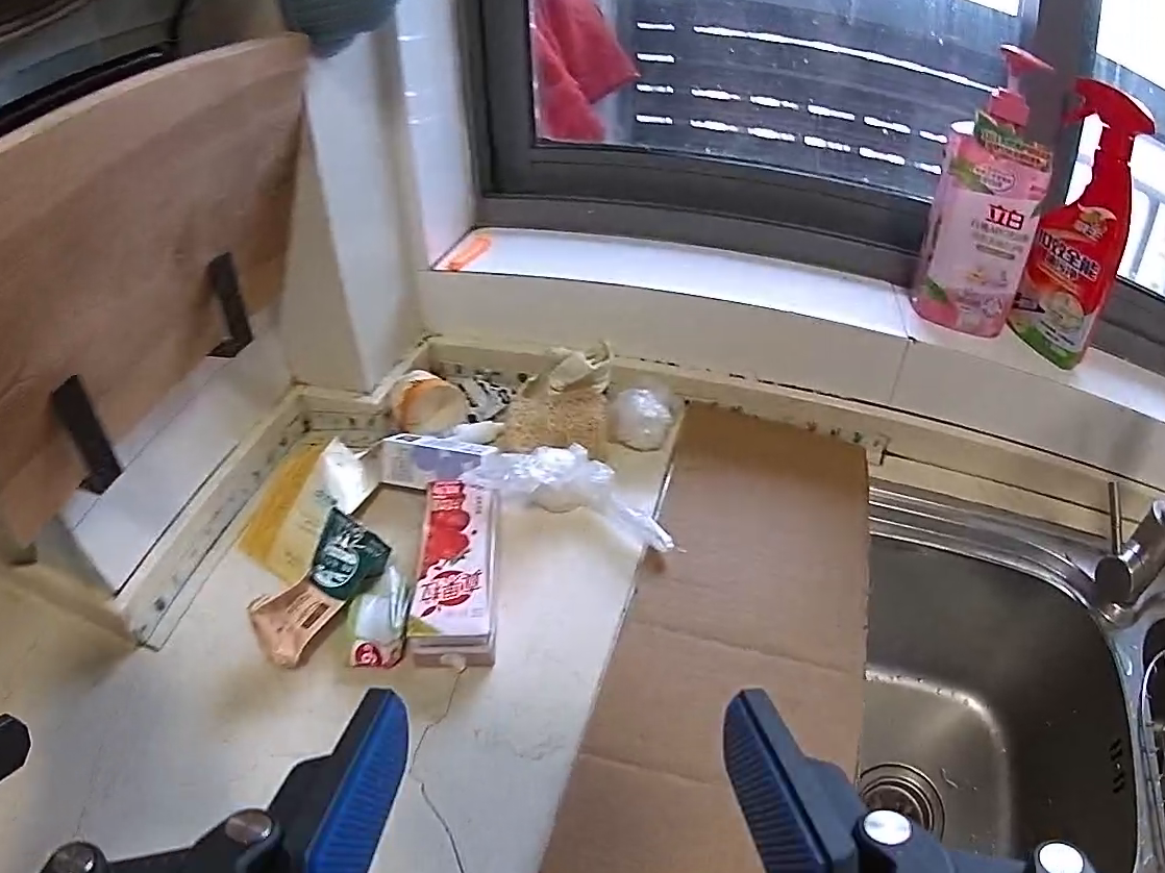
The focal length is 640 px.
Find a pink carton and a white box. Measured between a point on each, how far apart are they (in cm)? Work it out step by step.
Pink carton: at (454, 575), depth ≈ 39.0 cm
White box: at (428, 455), depth ≈ 46.2 cm
Gap in the image plane ≈ 8.9 cm
Depth gap = 46.2 − 39.0 = 7.2 cm
Distance = √(gap in the image plane² + depth gap²) = √(8.9² + 7.2²) = 11.4 cm
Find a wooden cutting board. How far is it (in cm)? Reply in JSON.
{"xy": [82, 276], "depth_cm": 23.8}
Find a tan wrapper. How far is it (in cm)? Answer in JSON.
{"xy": [291, 622], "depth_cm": 37.5}
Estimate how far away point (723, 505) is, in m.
0.463
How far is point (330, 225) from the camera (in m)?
0.410
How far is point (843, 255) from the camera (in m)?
0.514
